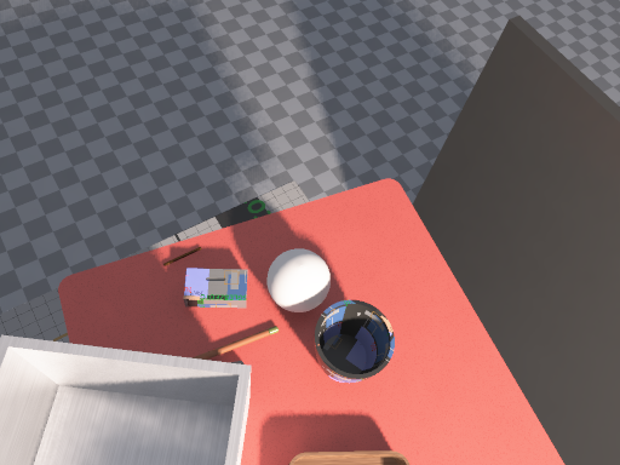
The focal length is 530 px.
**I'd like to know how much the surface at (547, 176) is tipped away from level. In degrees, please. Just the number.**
90

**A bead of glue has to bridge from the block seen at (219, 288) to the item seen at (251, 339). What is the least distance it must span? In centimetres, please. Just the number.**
3.4

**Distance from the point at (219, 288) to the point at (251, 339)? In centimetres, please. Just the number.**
6.7

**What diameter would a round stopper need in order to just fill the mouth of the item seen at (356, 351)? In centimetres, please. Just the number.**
7.4

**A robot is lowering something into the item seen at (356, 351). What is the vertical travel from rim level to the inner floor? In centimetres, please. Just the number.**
6.6

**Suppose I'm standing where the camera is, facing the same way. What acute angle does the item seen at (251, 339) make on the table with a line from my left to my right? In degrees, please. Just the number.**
24

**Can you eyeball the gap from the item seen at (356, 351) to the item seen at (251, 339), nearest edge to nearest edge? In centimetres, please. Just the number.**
4.7

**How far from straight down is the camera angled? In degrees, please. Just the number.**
30

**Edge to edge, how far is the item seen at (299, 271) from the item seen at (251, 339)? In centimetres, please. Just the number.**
2.2

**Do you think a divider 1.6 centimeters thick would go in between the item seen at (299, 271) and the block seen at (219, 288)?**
Yes.

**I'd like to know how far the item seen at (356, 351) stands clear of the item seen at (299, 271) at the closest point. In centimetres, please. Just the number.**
2.0

